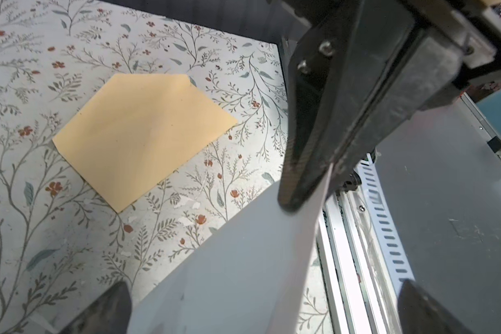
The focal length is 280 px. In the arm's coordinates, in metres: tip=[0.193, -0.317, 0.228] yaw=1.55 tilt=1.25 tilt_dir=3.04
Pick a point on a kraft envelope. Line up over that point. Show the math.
Kraft envelope: at (143, 136)
Where the gripper would land: (261, 298)
Gap right in the picture ≈ -0.118 m
Gap up in the picture ≈ 0.246 m
Picture right, in the arm's axes = (cos(yaw), sin(yaw)) = (cos(1.55), sin(1.55)) = (0.021, 1.000)
Picture up, in the arm's axes = (-sin(yaw), cos(yaw)) = (-1.000, 0.021)
Move = gap right × picture right + gap up × picture up = -0.118 × (0.021, 1.000) + 0.246 × (-1.000, 0.021) = (-0.248, -0.113) m
Goal = tip + move = (0.193, -0.317) + (-0.248, -0.113) = (-0.055, -0.430) m
Length of the move = √((-0.248)² + (-0.113)²) = 0.273 m
Lined up before the move (within 0.02 m)? 0.273 ≥ 0.02, so no
